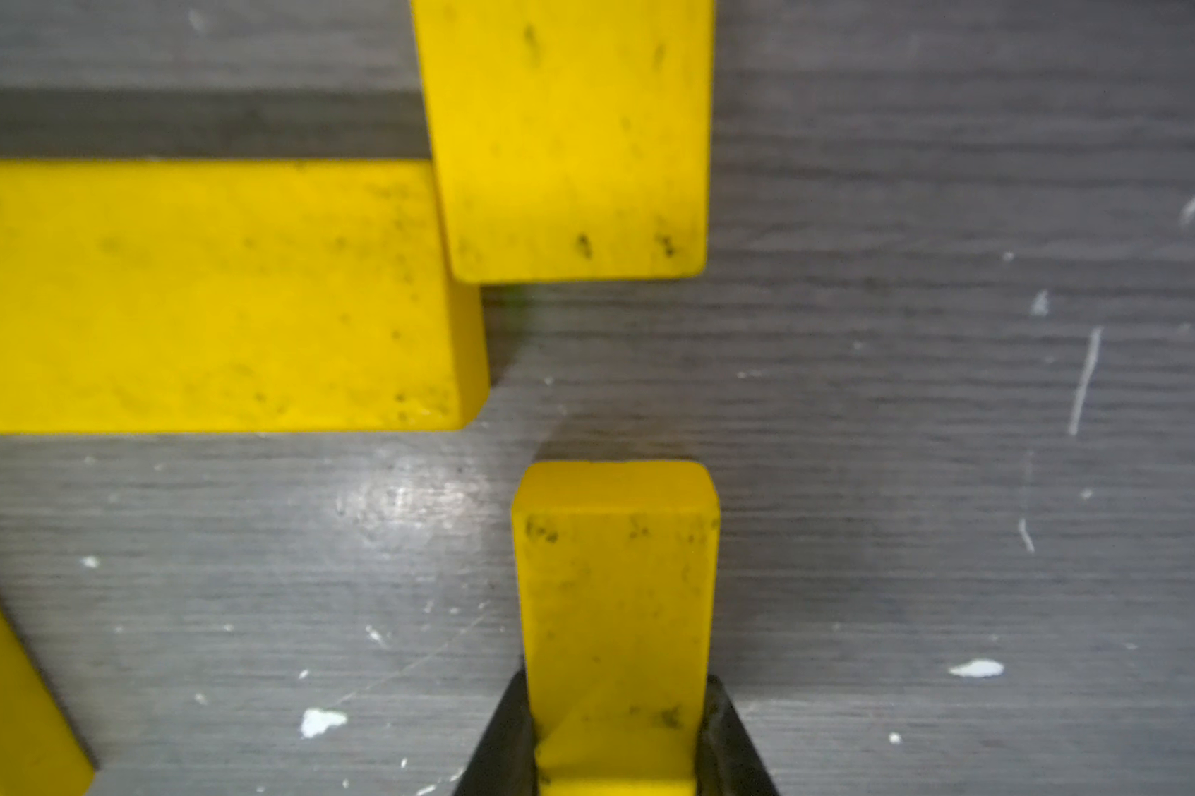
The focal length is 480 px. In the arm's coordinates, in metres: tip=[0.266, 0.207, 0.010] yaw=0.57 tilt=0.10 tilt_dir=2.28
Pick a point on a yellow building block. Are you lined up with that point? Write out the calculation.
Yellow building block: pixel (199, 295)
Where the gripper would land: (643, 696)
Offset right in the picture ~ -0.050 m
Offset up in the picture ~ 0.075 m
Picture right, in the arm's axes = (cos(yaw), sin(yaw)) = (cos(0.57), sin(0.57)) = (0.842, 0.540)
Picture up, in the arm's axes = (-sin(yaw), cos(yaw)) = (-0.540, 0.842)
Move = offset right * picture right + offset up * picture up = -0.050 * (0.842, 0.540) + 0.075 * (-0.540, 0.842) = (-0.083, 0.036) m
New position = tip + move = (0.266, 0.207) + (-0.083, 0.036) = (0.183, 0.243) m
Length of the move = sqrt((-0.083)**2 + 0.036**2) = 0.090 m
Lined up (within 0.02 m)? 0.090 >= 0.02, so no
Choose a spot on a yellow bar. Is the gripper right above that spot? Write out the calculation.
Yellow bar: pixel (566, 89)
Where the gripper would land: (643, 696)
Offset right in the picture ~ -0.008 m
Offset up in the picture ~ 0.094 m
Picture right, in the arm's axes = (cos(yaw), sin(yaw)) = (cos(0.57), sin(0.57)) = (0.842, 0.540)
Picture up, in the arm's axes = (-sin(yaw), cos(yaw)) = (-0.540, 0.842)
Move = offset right * picture right + offset up * picture up = -0.008 * (0.842, 0.540) + 0.094 * (-0.540, 0.842) = (-0.057, 0.075) m
New position = tip + move = (0.266, 0.207) + (-0.057, 0.075) = (0.209, 0.282) m
Length of the move = sqrt((-0.057)**2 + 0.075**2) = 0.094 m
Lined up (within 0.02 m)? 0.094 >= 0.02, so no
